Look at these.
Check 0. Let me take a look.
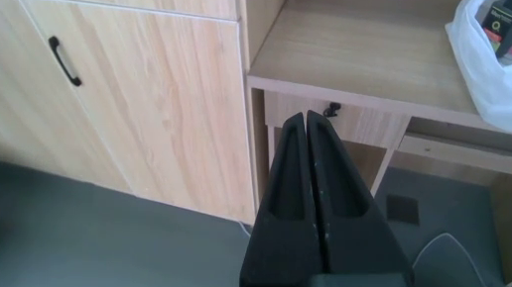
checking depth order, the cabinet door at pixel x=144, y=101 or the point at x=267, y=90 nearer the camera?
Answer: point at x=267, y=90
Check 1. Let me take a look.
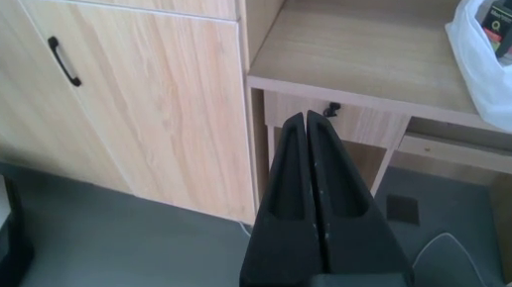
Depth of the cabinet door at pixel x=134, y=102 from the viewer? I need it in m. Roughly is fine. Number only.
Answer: 0.66
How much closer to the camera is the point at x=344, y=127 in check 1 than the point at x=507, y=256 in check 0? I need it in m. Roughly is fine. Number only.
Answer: 0.27
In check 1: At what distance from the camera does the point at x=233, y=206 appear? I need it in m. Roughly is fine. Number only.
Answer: 0.87
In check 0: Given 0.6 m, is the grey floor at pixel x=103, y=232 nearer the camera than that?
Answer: No.
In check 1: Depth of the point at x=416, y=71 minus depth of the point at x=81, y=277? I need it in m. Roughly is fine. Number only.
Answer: -0.37
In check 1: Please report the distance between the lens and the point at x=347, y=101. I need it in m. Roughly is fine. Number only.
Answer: 0.52
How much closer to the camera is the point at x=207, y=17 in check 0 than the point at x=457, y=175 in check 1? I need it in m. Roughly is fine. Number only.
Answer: 0.54
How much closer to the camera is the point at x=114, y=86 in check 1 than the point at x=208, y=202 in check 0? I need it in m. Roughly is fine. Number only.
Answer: 0.25
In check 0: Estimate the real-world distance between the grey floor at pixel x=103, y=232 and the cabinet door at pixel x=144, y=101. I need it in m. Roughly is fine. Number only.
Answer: 0.52
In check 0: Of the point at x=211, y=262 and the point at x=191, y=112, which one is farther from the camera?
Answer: point at x=211, y=262
